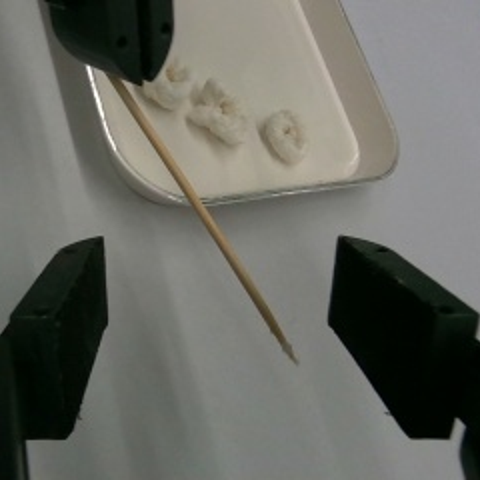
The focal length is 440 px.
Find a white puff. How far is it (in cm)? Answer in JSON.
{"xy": [219, 115], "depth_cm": 17.2}
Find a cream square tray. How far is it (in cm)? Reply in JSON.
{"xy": [275, 47], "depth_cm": 22.0}
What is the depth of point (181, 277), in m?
0.157
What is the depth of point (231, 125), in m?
0.173
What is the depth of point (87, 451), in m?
0.125
